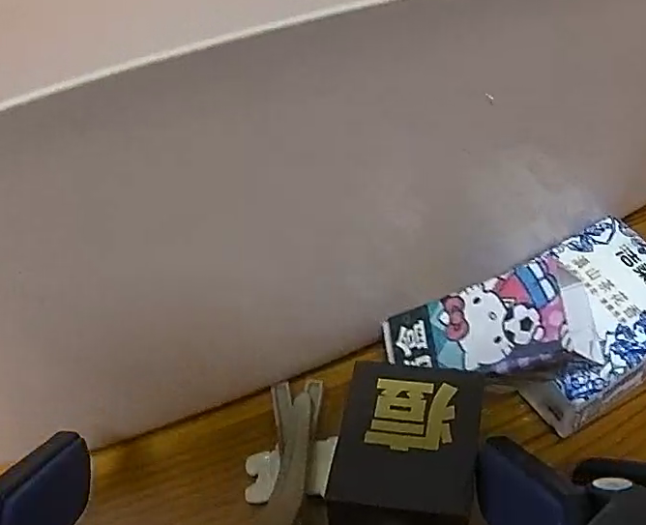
- Please tell me whether the surface at (x=35, y=413) or the surface at (x=129, y=202) is farther from the camera.
- the surface at (x=35, y=413)
- How far does the surface at (x=101, y=54) lie from the point of view of this shot?
- about 30.8 centimetres
- I'm checking: the surface at (x=58, y=422) further than 22 centimetres from the camera? (Y/N)
- N
- Of the surface at (x=454, y=461) and the surface at (x=132, y=389), which one is farther from the camera?
- the surface at (x=132, y=389)
- Report the depth value at the surface at (x=461, y=388).
- about 15.9 centimetres
